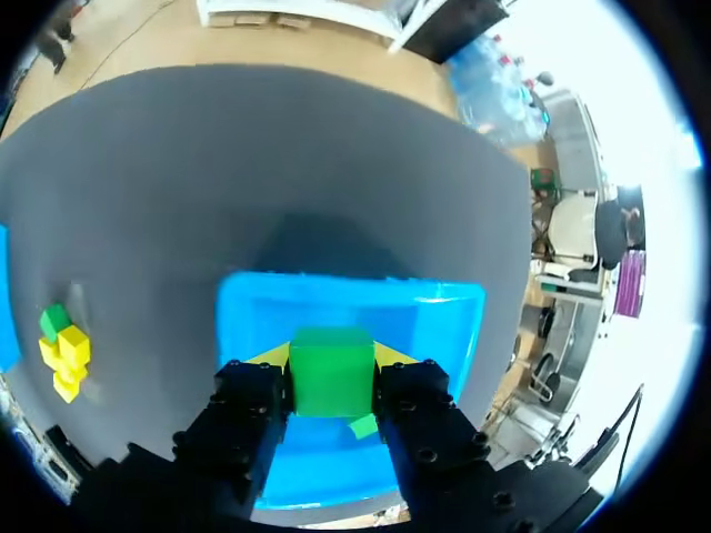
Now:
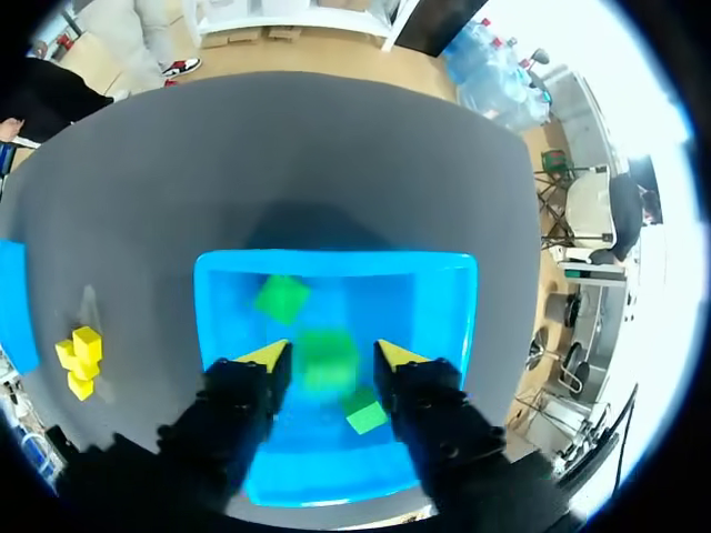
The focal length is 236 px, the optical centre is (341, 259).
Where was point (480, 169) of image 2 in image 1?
[485, 193]
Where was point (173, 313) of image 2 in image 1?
[170, 319]
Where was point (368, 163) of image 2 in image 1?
[385, 179]
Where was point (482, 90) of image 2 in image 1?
[482, 104]
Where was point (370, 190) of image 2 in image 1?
[385, 207]
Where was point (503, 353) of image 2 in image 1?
[487, 366]
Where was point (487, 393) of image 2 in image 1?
[468, 402]
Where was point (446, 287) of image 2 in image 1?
[451, 310]
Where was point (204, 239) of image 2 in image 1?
[209, 243]
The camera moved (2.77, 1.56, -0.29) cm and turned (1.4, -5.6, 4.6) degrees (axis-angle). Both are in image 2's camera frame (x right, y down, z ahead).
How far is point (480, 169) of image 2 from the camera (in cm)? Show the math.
In image 1: (485, 193)
Lens distortion: too large to triangulate
Depth ≈ 21.6 cm
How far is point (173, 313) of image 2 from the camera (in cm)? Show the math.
In image 1: (170, 319)
Lens distortion: too large to triangulate
Depth ≈ 16.5 cm
